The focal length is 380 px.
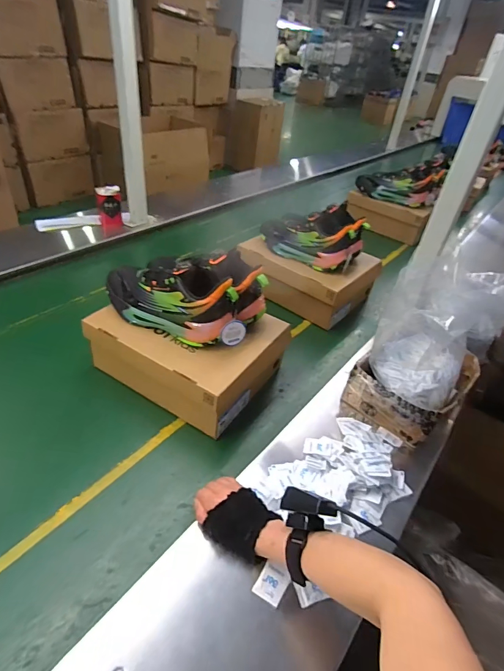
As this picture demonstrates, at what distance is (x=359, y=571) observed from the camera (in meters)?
0.371

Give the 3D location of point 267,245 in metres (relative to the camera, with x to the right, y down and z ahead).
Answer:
(0.042, -0.243, 1.029)

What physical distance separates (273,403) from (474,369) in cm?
40.1

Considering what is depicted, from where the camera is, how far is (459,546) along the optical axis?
1270mm

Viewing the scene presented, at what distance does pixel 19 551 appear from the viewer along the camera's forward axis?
51.6 centimetres

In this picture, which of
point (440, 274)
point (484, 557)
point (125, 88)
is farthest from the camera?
point (484, 557)

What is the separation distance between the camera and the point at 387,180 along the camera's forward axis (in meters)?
1.449

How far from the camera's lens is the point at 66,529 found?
1.781ft

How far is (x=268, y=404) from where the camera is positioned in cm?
77.1

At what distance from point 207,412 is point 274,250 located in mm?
534

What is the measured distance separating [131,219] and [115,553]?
3.375 ft

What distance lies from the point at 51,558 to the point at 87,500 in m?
0.084

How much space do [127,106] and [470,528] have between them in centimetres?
164.2

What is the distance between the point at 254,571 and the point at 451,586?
1.312 ft

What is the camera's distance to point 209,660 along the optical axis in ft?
1.389

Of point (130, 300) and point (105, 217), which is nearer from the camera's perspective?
point (130, 300)

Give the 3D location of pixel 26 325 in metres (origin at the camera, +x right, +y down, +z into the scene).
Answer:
(-0.505, -0.023, 0.856)

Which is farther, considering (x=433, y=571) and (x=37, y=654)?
(x=433, y=571)

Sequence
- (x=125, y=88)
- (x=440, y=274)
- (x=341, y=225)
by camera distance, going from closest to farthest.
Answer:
(x=440, y=274)
(x=341, y=225)
(x=125, y=88)

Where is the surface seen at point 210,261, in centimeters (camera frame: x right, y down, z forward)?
(-7.8, -13.8, 70.9)

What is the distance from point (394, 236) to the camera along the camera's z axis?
1.474 m

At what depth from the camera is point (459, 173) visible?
25.63 inches

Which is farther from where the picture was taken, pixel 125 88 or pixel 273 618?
pixel 125 88
